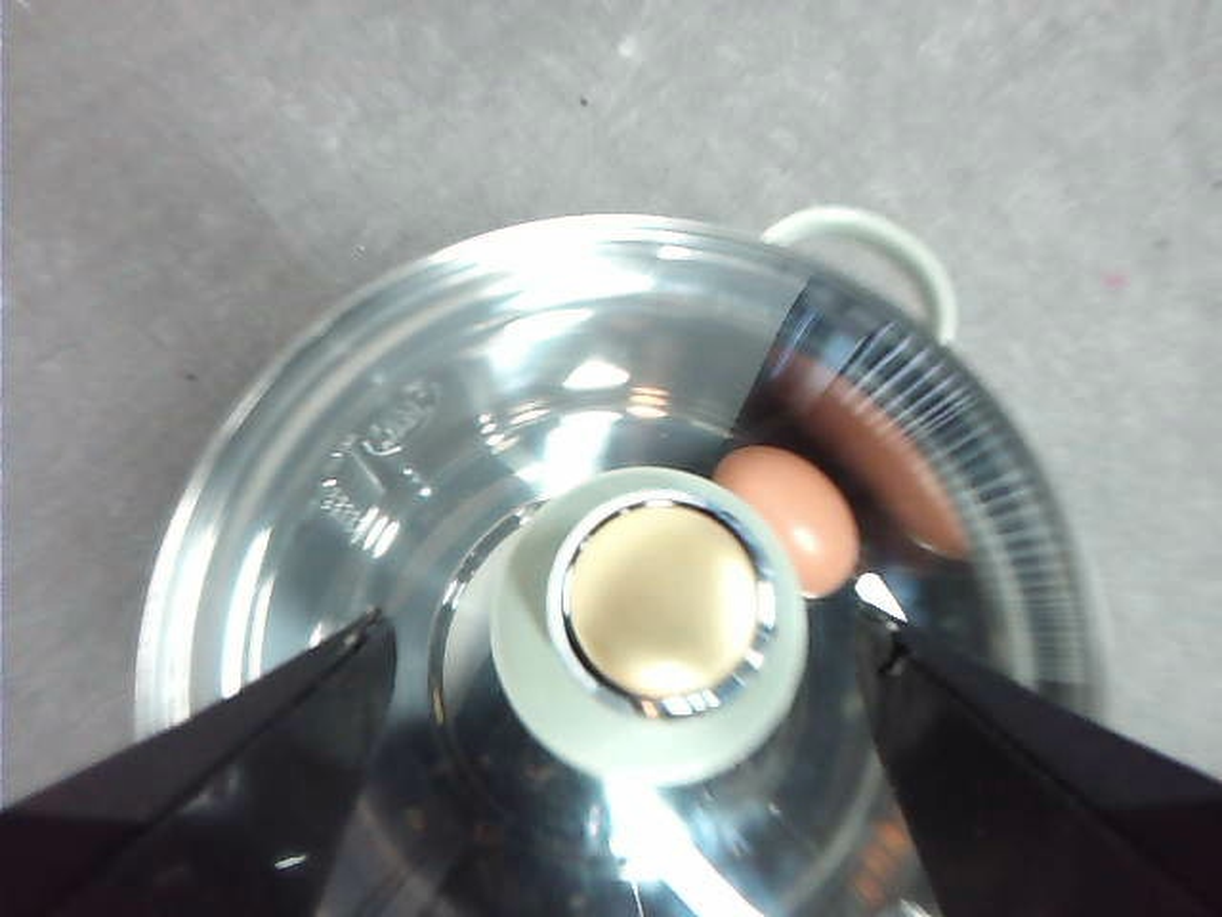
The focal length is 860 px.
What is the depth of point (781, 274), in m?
0.258
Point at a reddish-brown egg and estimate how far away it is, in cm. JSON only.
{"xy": [793, 512], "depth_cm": 29.0}
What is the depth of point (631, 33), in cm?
45.2
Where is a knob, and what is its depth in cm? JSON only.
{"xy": [659, 619], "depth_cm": 17.3}
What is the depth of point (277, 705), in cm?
9.8
